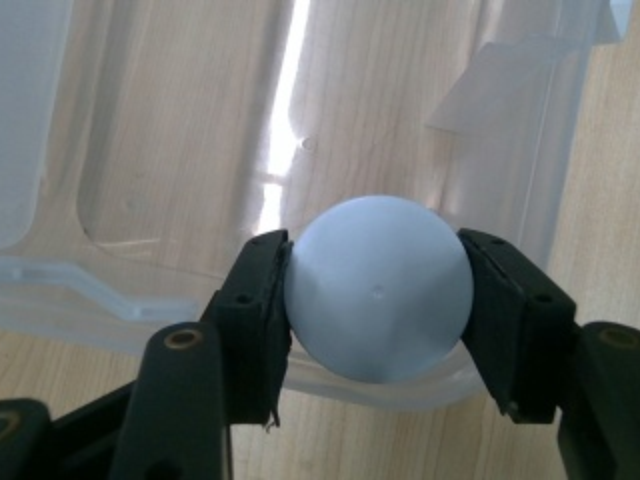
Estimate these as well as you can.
<question>Of the spot at pixel (121, 61) and the spot at pixel (381, 339), which has the smaller depth?</question>
<answer>spot at pixel (381, 339)</answer>
<question>Which one is closer to the lens, the spot at pixel (379, 357) or the spot at pixel (563, 211), in this image?</question>
<answer>spot at pixel (379, 357)</answer>
<question>Out of the pale blue-grey smooth ball at (377, 289) and the spot at pixel (343, 149), which is closer in?</question>
<answer>pale blue-grey smooth ball at (377, 289)</answer>
<question>Give me the range from the camera to the spot at pixel (417, 355). In centimeters, please. Just the number.</question>
<answer>8.6</answer>
<question>Estimate the distance that separates the spot at pixel (121, 61) and the pale blue-grey smooth ball at (377, 289). In centimeters, please. Just the number.</question>
<answer>19.1</answer>
<question>What's the camera's distance to the spot at pixel (365, 353)? In centimeters, please. Just the number.</question>
<answer>8.5</answer>
